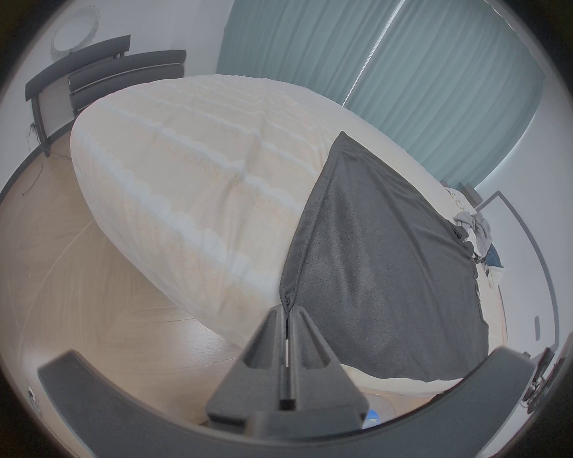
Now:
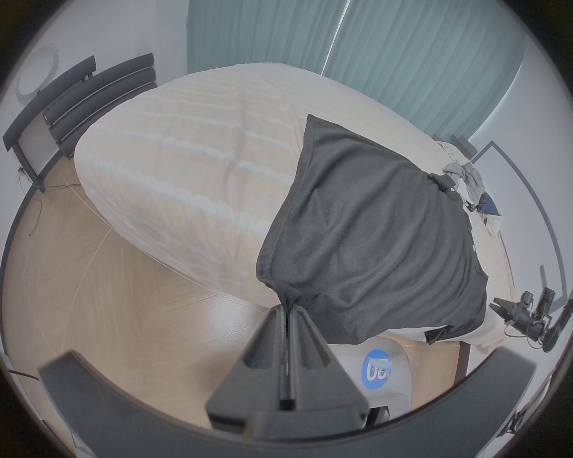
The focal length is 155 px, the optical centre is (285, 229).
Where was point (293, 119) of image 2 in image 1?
[318, 140]
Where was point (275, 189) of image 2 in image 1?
[292, 224]
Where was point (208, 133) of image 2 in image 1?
[217, 133]
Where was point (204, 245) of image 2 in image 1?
[178, 283]
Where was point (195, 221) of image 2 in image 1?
[168, 249]
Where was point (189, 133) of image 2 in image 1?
[194, 128]
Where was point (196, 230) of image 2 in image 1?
[169, 262]
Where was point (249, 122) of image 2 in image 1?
[269, 132]
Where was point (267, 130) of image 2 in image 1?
[289, 146]
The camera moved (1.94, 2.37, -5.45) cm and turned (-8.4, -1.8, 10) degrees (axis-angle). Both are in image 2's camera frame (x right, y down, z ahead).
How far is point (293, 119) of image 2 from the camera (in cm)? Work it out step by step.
In image 1: (318, 140)
Lens distortion: too large to triangulate
Estimated depth ≈ 28.4 cm
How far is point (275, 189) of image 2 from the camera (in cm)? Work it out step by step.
In image 1: (292, 224)
Lens distortion: small
With the camera's turn undone = (292, 224) rotated by (8.4, 1.8, -10) degrees = (294, 199)
Disparity in x = 294 - 275 = 19 px
Pixels from centre = 294 - 285 = 9 px
Depth = (focal length * move right - pixels from centre * move ahead) / disparity = (155 * 1.94 - 9 * (-5.45)) / 19 = (300.7 - (-49.05)) / 19 = 349.75 / 19 = 18.4 cm
